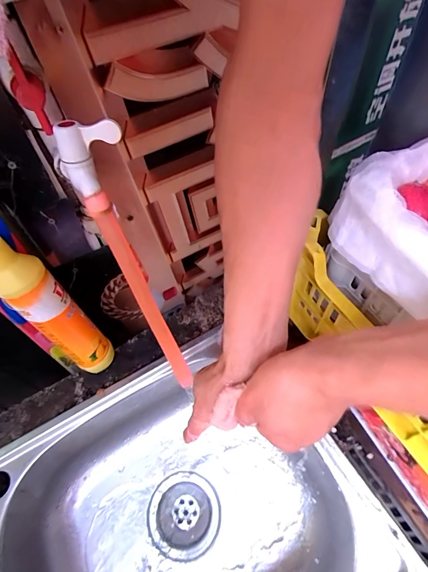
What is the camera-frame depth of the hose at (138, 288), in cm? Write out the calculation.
Edge pixels: (92, 195), (189, 389)
Physical size across the line of sight ≈ 23.8 cm
Size in pixels = sqrt((189 - 92)^2 + (389 - 195)^2) = 217 px
Focal length ≈ 320 px
Distance = focal length * physical size / size in pixels = 320 * 23.8 / 217 = 35.1 cm
